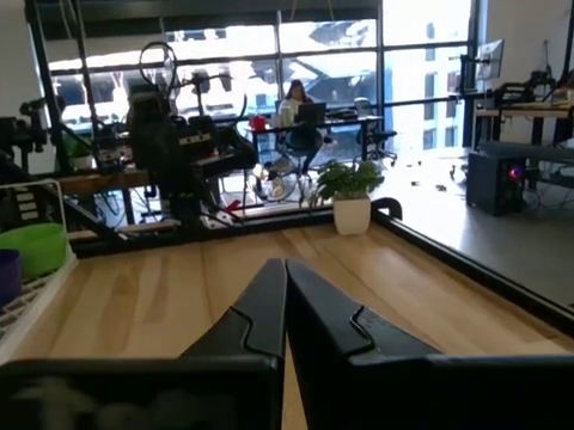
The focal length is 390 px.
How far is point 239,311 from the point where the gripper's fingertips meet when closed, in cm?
3.8

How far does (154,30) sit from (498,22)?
154.30 inches

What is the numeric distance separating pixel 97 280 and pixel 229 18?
4.585 m

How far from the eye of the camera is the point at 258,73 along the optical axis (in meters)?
4.656

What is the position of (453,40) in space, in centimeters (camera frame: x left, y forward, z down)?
(-202.9, 489.6, -214.2)

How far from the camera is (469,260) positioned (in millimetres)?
561

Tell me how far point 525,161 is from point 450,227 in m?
0.827

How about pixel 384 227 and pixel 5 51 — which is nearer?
pixel 384 227

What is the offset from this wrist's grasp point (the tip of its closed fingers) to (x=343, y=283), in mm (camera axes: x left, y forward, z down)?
(-76, 440, 77)

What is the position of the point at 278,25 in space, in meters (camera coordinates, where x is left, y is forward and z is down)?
(0.111, 4.570, -2.235)

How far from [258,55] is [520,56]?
2951 millimetres

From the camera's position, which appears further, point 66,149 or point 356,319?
point 66,149

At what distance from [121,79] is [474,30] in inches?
166.40

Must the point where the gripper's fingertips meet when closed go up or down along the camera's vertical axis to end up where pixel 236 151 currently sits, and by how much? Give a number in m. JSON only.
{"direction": "up", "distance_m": 0.162}

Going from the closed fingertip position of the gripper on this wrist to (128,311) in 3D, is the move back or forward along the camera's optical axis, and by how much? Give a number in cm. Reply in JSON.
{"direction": "forward", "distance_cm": 39.3}

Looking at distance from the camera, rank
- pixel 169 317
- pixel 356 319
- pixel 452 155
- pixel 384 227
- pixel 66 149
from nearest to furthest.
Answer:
pixel 356 319
pixel 169 317
pixel 384 227
pixel 66 149
pixel 452 155

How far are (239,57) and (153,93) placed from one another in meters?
4.354

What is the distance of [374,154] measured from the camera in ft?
16.184

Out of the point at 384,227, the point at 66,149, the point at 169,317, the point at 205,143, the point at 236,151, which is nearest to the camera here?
the point at 169,317

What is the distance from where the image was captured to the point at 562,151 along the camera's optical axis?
304.9cm

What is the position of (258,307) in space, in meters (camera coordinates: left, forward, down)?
(0.006, 0.075, 0.018)

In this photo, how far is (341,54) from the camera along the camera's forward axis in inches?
187.17

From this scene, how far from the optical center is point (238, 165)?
86.9cm

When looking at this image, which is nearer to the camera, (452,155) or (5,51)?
(5,51)

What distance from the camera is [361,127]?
4.567 metres

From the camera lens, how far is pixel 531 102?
3441 mm

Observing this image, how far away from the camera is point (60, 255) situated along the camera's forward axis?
24.37 inches
